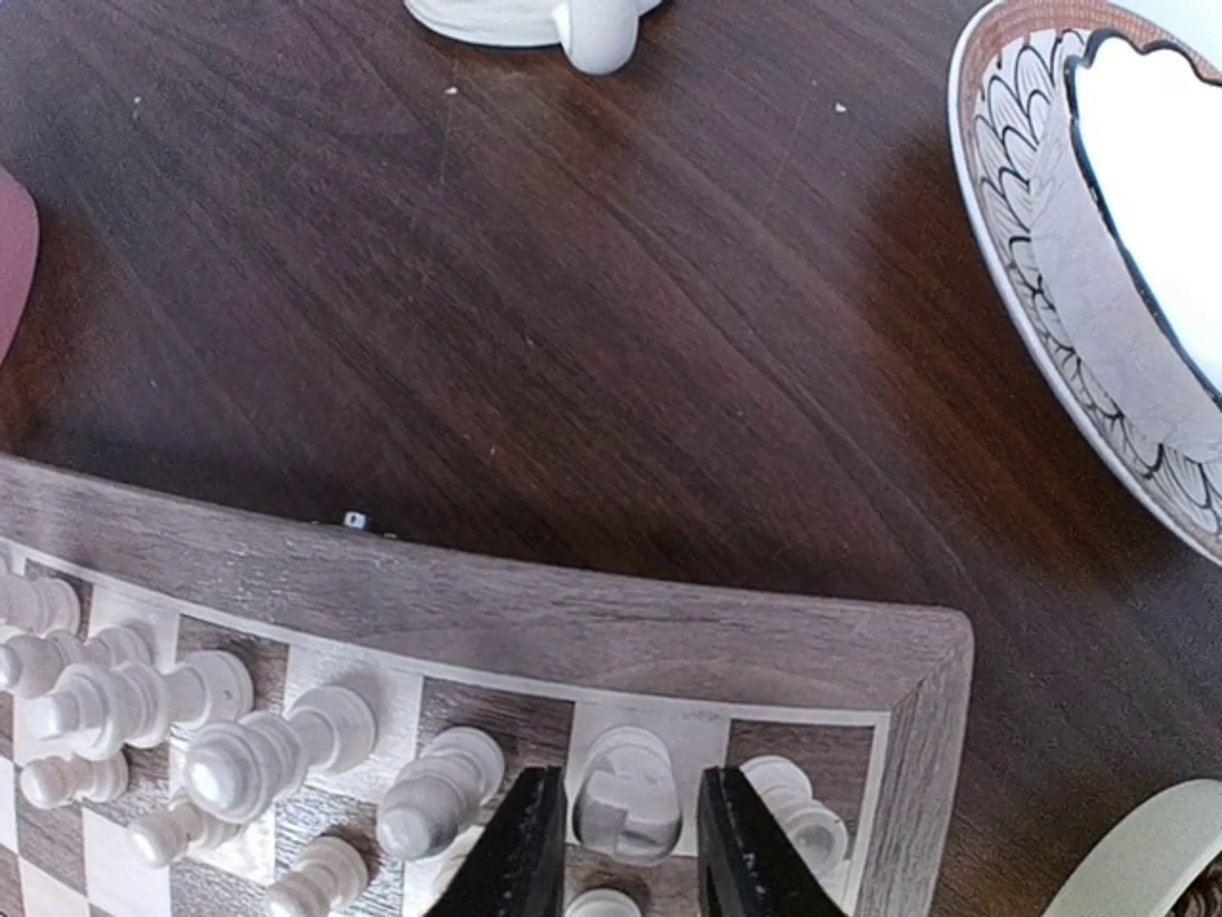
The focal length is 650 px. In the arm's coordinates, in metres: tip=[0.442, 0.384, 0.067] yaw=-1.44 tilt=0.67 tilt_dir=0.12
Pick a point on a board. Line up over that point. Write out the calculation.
Board: pixel (545, 658)
Going straight down, the gripper lands at: (631, 800)
Offset right in the picture: about -0.016 m
Offset up in the picture: about 0.022 m
Picture right, in the arm's axes = (cos(yaw), sin(yaw)) = (cos(-1.44), sin(-1.44)) = (0.130, -0.991)
Picture up, in the arm's axes = (-sin(yaw), cos(yaw)) = (0.991, 0.130)
Move = offset right * picture right + offset up * picture up = -0.016 * (0.130, -0.991) + 0.022 * (0.991, 0.130) = (0.020, 0.019) m
Goal = tip + move = (0.442, 0.384) + (0.020, 0.019) = (0.462, 0.403) m
Length of the move = sqrt(0.020^2 + 0.019^2) = 0.028 m
Lined up already (within 0.02 m)? 0.028 >= 0.02, so no
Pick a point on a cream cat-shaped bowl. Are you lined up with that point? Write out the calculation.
Cream cat-shaped bowl: pixel (596, 29)
Going straight down, the gripper lands at: (631, 800)
Offset right in the picture: about -0.005 m
Offset up in the picture: about 0.167 m
Picture right, in the arm's axes = (cos(yaw), sin(yaw)) = (cos(-1.44), sin(-1.44)) = (0.130, -0.991)
Picture up, in the arm's axes = (-sin(yaw), cos(yaw)) = (0.991, 0.130)
Move = offset right * picture right + offset up * picture up = -0.005 * (0.130, -0.991) + 0.167 * (0.991, 0.130) = (0.165, 0.027) m
Goal = tip + move = (0.442, 0.384) + (0.165, 0.027) = (0.607, 0.411) m
Length of the move = sqrt(0.165^2 + 0.027^2) = 0.167 m
Lined up (within 0.02 m)? 0.167 >= 0.02, so no
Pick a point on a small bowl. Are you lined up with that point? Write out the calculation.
Small bowl: pixel (1127, 191)
Going straight down, the gripper lands at: (631, 800)
Offset right in the picture: about 0.125 m
Offset up in the picture: about 0.119 m
Picture right, in the arm's axes = (cos(yaw), sin(yaw)) = (cos(-1.44), sin(-1.44)) = (0.130, -0.991)
Picture up, in the arm's axes = (-sin(yaw), cos(yaw)) = (0.991, 0.130)
Move = offset right * picture right + offset up * picture up = 0.125 * (0.130, -0.991) + 0.119 * (0.991, 0.130) = (0.134, -0.108) m
Goal = tip + move = (0.442, 0.384) + (0.134, -0.108) = (0.576, 0.276) m
Length of the move = sqrt(0.134^2 + (-0.108)^2) = 0.172 m
Lined up (within 0.02 m)? 0.172 >= 0.02, so no
